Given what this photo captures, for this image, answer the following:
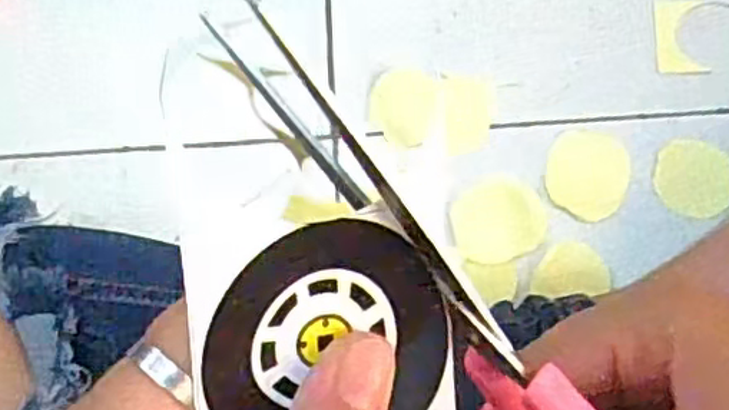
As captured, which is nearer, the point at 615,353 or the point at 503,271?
the point at 615,353

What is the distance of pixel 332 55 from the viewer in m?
0.532

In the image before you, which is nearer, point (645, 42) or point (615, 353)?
point (615, 353)

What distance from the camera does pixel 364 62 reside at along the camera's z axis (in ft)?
1.726

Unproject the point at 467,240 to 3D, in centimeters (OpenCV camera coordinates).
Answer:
(6.0, 2.0, 49.1)

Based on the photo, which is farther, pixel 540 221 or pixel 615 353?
pixel 540 221

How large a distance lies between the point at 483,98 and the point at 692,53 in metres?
0.134

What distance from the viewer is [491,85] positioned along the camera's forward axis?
0.518 meters

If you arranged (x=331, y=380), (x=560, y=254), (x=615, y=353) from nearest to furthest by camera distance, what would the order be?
(x=331, y=380)
(x=615, y=353)
(x=560, y=254)

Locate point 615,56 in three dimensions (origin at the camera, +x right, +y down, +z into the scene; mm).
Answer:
(156, -92, 520)

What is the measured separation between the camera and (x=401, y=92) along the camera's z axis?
51.8 centimetres

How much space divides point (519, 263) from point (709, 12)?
20.7 cm

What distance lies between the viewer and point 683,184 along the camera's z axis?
494 millimetres

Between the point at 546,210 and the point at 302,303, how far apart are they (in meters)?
0.355

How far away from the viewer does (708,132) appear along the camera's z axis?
0.504 meters

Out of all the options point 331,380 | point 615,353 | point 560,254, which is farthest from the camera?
point 560,254

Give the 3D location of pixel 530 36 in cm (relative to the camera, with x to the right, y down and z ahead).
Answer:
(10.5, -10.6, 52.6)

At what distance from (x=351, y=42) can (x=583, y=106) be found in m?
0.150

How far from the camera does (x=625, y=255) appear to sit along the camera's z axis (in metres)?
0.479

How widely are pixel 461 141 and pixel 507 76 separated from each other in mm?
51

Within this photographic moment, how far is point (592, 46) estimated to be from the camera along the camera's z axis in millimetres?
522

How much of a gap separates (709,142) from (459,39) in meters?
0.165

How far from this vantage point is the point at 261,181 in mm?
509
